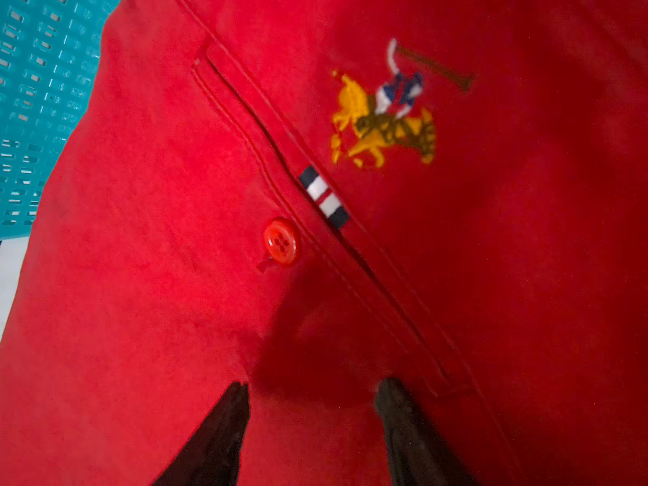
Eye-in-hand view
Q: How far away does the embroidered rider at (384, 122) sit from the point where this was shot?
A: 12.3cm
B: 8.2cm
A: B
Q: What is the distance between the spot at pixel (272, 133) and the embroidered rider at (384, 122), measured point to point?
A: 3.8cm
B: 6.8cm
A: A
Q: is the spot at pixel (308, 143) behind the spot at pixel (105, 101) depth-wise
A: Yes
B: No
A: B
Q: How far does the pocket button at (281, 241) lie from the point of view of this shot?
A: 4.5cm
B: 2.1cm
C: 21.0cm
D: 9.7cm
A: D
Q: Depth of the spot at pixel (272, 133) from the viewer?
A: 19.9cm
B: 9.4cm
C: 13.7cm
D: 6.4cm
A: B
